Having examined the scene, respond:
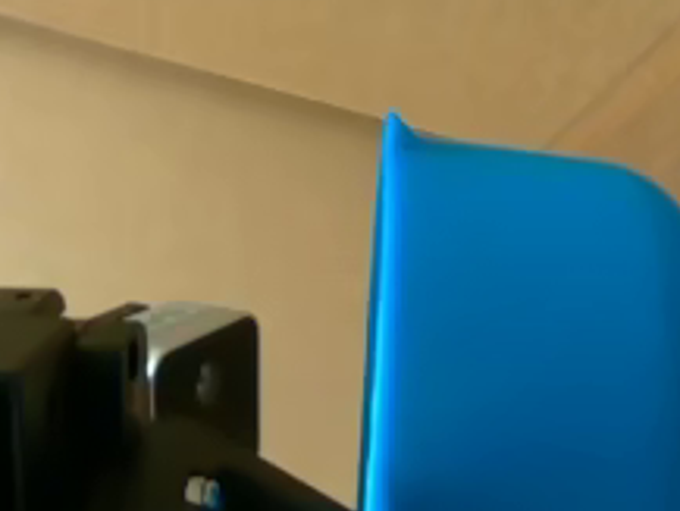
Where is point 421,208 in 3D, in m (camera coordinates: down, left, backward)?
(-0.006, -0.010, -0.121)

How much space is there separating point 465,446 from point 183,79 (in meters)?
0.88

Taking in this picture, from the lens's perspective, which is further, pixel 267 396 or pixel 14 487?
pixel 267 396

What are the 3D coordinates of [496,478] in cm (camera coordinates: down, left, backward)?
(2.4, -1.7, -10.7)

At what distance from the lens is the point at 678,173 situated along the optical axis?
0.68 m

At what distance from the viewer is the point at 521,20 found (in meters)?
0.76

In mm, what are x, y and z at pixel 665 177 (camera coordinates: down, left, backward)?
(-55, -229, -697)

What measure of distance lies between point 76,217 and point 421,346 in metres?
0.84

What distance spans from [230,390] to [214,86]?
0.76m

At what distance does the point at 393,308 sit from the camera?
4.48 inches

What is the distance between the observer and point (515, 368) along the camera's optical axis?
0.11 meters

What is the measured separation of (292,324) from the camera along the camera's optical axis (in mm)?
924

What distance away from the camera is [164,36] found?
890 millimetres

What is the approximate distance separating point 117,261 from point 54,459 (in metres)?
0.77

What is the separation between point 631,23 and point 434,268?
0.67 m

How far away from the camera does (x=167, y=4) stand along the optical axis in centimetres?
83.7

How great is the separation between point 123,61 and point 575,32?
420mm

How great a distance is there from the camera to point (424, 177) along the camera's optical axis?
0.12 metres

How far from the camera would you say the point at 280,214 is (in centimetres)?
94.4
